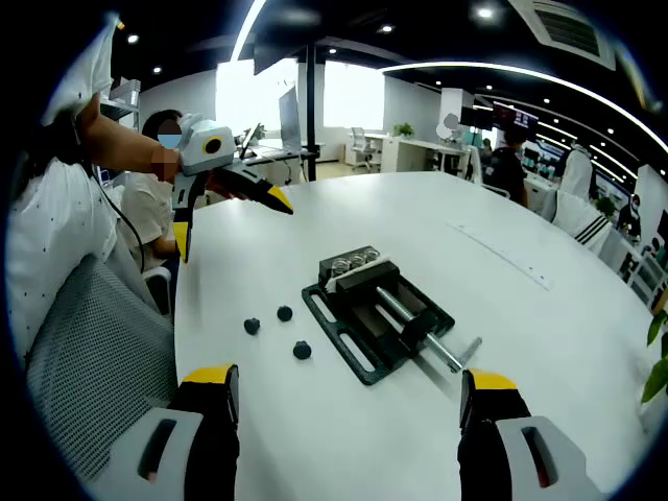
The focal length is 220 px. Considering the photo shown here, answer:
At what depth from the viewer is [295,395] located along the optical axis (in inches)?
6.96

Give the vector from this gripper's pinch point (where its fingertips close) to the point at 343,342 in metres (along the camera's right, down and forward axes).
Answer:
(-0.002, 0.021, 0.097)

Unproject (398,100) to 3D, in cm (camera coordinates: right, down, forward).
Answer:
(117.0, -340.9, 362.3)

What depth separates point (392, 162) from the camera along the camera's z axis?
3077mm

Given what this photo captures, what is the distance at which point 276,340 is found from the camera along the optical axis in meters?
0.227

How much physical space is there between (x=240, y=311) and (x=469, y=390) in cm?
26.0

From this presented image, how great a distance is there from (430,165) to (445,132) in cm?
67.9

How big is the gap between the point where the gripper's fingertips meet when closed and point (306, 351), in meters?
0.096

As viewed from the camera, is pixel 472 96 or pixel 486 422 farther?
pixel 472 96

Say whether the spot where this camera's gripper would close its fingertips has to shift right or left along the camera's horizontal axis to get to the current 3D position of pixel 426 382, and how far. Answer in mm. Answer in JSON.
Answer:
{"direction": "right", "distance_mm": 79}

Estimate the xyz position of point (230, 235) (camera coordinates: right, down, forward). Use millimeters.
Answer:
(-233, -58, 417)

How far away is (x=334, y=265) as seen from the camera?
0.258 metres

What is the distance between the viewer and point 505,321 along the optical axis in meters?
0.235

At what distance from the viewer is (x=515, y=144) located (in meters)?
1.399

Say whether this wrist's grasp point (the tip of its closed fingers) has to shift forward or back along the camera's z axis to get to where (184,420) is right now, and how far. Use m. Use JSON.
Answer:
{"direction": "back", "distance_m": 0.057}

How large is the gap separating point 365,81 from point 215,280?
15.488 feet

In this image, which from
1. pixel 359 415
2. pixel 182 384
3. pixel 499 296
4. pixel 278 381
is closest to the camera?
pixel 182 384

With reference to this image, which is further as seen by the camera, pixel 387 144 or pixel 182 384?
pixel 387 144

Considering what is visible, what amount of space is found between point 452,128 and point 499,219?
319.4cm

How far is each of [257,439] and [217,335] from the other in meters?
0.134

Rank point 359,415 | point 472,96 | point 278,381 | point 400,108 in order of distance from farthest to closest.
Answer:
point 400,108, point 472,96, point 278,381, point 359,415

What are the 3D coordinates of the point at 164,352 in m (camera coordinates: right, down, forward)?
(-0.225, 0.112, 0.196)

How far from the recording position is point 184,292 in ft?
0.910

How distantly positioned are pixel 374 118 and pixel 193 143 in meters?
4.608

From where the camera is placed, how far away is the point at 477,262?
34.7 centimetres

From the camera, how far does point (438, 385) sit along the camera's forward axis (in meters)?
0.180

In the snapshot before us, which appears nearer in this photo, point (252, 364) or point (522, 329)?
point (252, 364)
